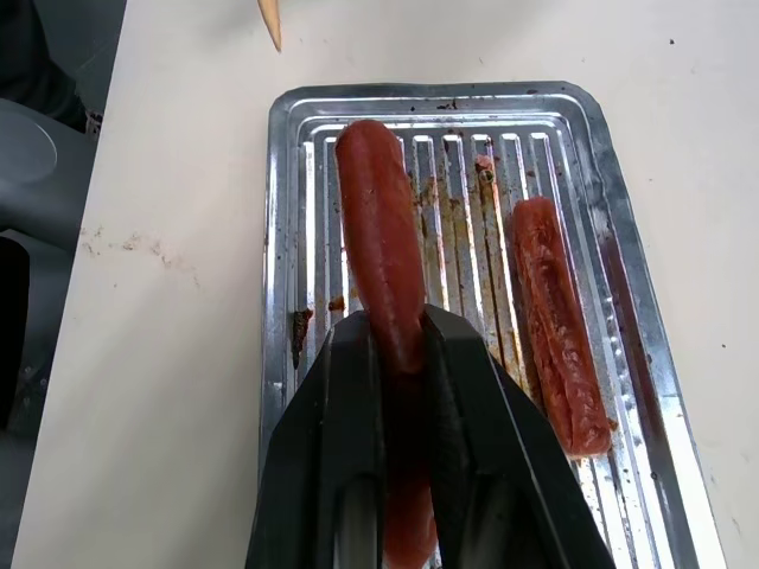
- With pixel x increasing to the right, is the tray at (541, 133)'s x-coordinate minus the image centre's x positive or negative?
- positive
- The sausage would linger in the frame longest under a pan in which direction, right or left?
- right
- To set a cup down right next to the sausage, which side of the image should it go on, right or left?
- right
